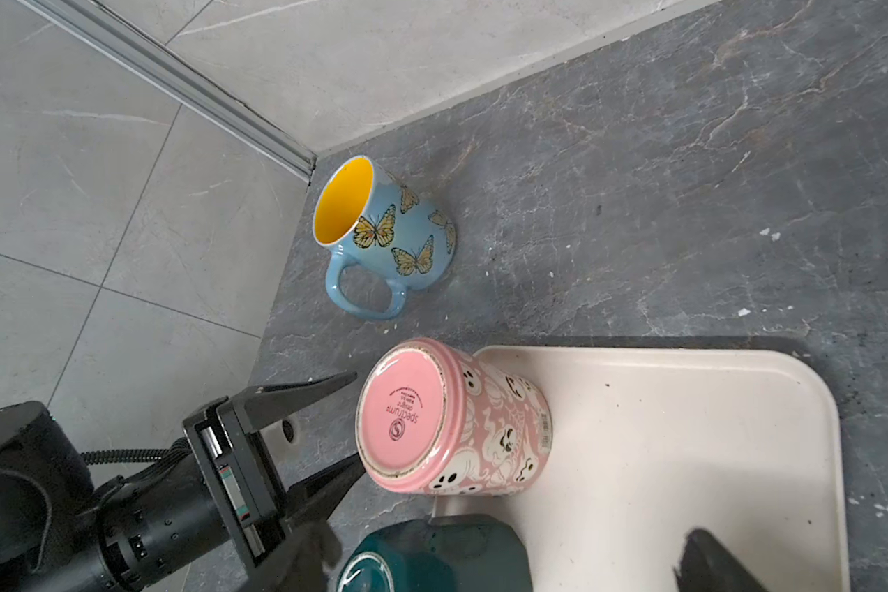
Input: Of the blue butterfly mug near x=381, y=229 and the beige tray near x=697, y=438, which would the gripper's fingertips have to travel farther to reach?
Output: the blue butterfly mug
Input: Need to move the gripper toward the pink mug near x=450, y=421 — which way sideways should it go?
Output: left
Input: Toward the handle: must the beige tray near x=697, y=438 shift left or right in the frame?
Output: left
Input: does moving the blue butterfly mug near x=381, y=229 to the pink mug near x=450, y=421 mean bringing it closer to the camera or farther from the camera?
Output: closer
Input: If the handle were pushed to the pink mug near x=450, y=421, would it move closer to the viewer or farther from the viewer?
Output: closer
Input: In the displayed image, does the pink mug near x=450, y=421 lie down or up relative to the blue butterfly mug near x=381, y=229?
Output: down
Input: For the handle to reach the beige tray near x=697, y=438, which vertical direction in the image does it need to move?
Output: down
